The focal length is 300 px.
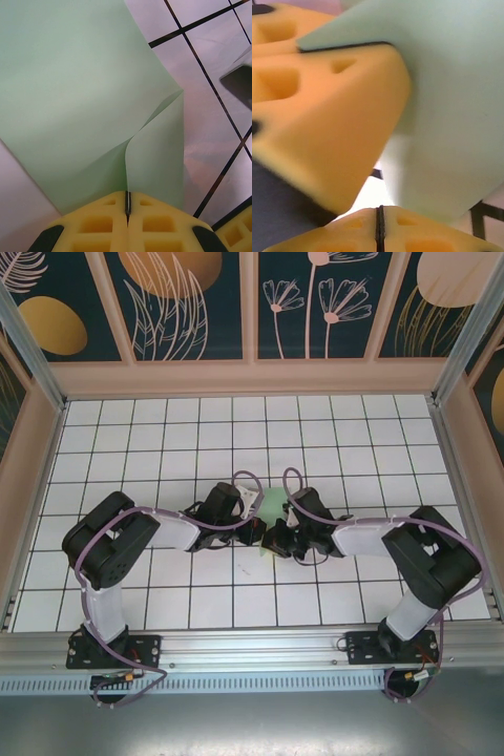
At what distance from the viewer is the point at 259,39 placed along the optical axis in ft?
0.239

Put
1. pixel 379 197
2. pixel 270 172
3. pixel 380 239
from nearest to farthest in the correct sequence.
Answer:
pixel 270 172
pixel 380 239
pixel 379 197

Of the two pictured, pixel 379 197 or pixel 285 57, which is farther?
pixel 379 197

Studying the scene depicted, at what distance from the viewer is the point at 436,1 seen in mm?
64

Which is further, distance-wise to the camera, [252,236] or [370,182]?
[370,182]

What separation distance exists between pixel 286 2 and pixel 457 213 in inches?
3.74

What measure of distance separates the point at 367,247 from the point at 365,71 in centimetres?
3.9

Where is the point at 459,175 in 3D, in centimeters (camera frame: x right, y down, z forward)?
(2.2, 1.3, 8.0)

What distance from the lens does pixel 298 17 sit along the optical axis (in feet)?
0.250

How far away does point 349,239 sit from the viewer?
71 millimetres

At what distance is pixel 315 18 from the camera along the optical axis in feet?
0.249

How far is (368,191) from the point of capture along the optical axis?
11.6 centimetres

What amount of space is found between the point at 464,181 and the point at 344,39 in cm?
4.8

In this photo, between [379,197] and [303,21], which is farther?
[379,197]

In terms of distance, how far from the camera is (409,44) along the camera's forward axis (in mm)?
71

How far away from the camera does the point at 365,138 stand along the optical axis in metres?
0.067

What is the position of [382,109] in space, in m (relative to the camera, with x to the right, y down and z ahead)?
(0.001, -0.004, 0.069)

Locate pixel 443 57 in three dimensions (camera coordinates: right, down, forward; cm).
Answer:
(1.5, -1.6, 6.9)

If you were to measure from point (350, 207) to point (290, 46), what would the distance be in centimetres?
4.1

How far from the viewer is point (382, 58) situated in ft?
0.212

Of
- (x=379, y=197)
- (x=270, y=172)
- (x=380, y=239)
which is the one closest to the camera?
(x=270, y=172)

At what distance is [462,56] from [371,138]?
28 millimetres
